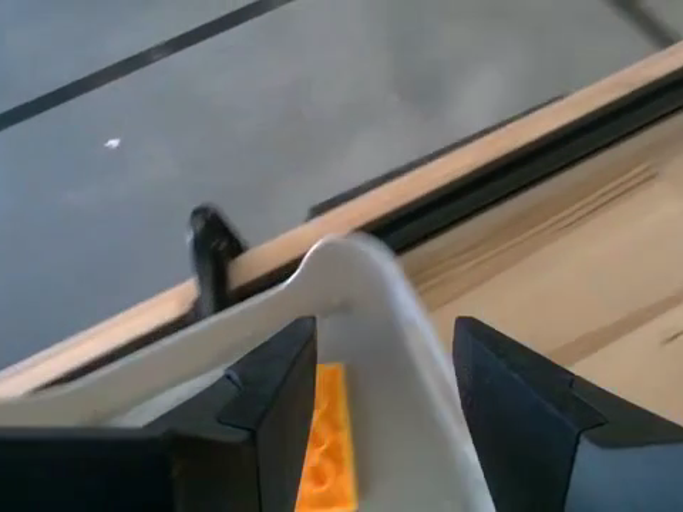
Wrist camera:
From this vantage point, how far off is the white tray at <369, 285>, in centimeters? 22.5
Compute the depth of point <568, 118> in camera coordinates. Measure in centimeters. 27.4
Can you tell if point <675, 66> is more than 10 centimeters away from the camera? yes
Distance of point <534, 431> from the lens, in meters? 0.070
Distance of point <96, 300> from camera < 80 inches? yes
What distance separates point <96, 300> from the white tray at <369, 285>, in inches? 50.1
